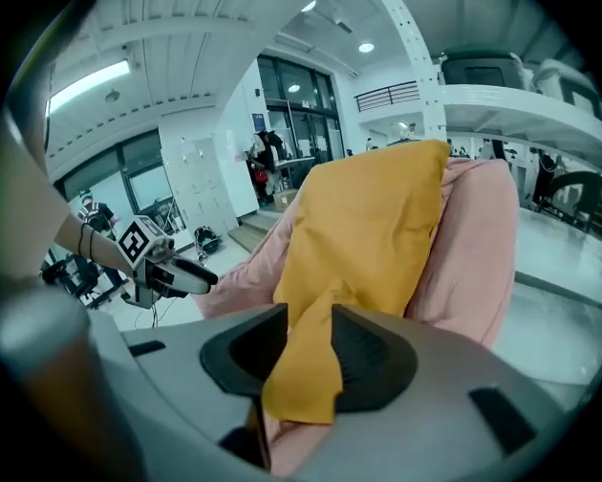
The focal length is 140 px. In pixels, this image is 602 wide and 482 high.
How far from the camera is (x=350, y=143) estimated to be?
15.241 feet

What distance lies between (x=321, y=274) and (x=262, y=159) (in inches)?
128.13

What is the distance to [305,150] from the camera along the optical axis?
4.024 m

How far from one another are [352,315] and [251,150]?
11.047 feet

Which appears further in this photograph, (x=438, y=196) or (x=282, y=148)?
(x=282, y=148)

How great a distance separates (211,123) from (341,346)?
140.13 inches

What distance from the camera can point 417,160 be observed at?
173mm

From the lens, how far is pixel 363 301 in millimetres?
215

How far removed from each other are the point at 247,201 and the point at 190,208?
3.518 ft

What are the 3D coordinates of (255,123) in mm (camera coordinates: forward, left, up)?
(2657, 1060, 2646)

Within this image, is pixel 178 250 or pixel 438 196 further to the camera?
pixel 178 250

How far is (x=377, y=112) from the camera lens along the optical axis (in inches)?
144.86

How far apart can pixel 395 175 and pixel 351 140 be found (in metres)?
5.996

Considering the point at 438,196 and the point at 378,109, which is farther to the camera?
the point at 378,109

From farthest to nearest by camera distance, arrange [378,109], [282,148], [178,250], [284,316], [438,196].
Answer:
[378,109]
[282,148]
[178,250]
[438,196]
[284,316]

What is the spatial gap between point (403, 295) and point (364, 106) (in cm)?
668.0

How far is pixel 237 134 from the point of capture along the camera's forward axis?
2.438 meters

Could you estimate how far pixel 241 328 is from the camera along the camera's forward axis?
0.063m

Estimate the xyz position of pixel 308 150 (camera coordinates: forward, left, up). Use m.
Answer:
(4.083, -0.206, 2.847)

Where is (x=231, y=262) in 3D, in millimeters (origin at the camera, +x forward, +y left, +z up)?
(1795, 910, -285)

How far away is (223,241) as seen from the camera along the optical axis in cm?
243.1

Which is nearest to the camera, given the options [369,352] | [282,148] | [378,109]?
[369,352]

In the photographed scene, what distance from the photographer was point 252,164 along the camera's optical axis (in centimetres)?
269.9
